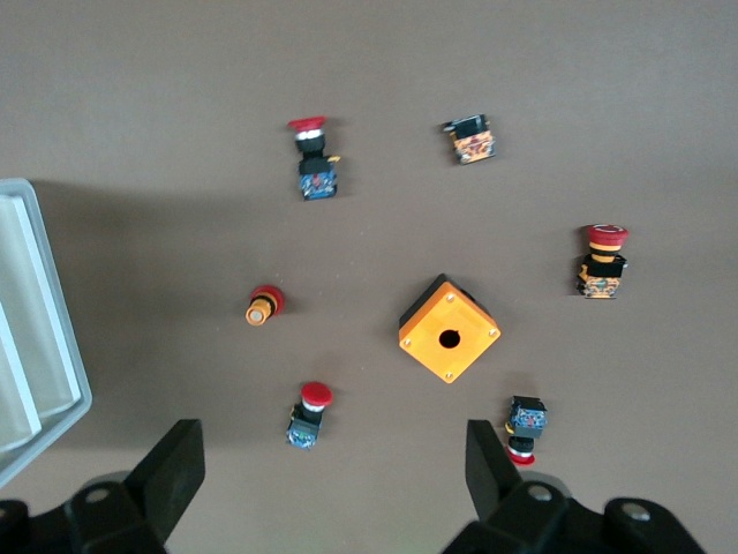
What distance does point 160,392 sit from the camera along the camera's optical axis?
0.563 meters

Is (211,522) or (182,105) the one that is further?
(211,522)

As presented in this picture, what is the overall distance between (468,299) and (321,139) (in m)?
0.220

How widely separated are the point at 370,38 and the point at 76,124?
318mm

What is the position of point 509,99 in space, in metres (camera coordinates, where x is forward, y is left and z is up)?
(0.439, -0.135, 0.180)

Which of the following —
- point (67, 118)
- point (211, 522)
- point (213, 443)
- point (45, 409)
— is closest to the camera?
point (67, 118)

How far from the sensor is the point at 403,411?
556 millimetres

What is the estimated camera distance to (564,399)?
0.541 metres

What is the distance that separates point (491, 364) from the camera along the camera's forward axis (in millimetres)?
530

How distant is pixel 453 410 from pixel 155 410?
0.381 meters

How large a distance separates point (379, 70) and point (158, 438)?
0.525 m

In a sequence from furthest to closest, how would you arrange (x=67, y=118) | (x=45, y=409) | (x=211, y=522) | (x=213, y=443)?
(x=211, y=522)
(x=213, y=443)
(x=45, y=409)
(x=67, y=118)

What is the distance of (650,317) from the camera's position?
0.503 metres

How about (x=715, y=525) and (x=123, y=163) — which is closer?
(x=123, y=163)

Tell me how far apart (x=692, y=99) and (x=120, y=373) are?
0.704 metres

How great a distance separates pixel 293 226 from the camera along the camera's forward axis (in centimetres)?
48.8

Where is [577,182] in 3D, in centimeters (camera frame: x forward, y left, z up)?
(46.1, -21.2, 10.3)

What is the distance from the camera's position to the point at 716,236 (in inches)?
18.56

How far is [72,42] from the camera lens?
440 millimetres

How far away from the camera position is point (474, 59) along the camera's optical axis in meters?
0.429

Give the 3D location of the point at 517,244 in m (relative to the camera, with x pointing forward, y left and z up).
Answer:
(0.483, -0.157, 0.041)

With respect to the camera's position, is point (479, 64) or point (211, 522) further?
point (211, 522)

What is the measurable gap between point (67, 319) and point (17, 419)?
11.8cm
